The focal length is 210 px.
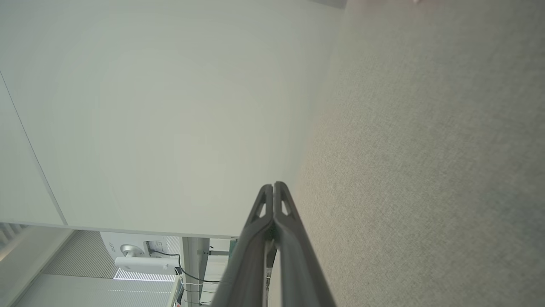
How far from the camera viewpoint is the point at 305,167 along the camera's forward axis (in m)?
0.43

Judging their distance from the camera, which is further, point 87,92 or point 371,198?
point 87,92

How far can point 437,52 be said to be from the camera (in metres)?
0.15

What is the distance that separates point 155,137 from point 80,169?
1.062 feet

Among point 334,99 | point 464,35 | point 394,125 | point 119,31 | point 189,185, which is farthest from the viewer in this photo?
point 189,185

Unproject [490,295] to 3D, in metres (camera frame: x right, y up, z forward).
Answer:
(0.120, -0.069, 0.109)

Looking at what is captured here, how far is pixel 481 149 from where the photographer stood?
0.12 m

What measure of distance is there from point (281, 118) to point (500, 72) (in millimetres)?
669

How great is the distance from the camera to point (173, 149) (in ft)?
2.55

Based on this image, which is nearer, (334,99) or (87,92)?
(334,99)

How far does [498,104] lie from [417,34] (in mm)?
98

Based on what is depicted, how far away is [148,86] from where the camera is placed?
65.1 cm

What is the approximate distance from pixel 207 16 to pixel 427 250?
2.331 ft

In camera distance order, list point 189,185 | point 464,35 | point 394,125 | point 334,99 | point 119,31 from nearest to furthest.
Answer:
1. point 464,35
2. point 394,125
3. point 334,99
4. point 119,31
5. point 189,185

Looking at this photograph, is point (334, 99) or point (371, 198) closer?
point (371, 198)

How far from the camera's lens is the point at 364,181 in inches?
8.69

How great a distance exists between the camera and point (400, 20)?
19.4cm

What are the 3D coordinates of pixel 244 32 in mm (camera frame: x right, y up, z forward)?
(-82, 403, 605)

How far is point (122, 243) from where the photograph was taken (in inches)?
45.19

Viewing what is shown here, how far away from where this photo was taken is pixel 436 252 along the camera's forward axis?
0.459 feet

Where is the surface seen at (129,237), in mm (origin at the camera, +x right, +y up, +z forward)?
(-782, -363, 1130)

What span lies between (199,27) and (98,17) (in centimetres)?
26.8

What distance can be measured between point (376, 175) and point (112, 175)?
92.9 centimetres
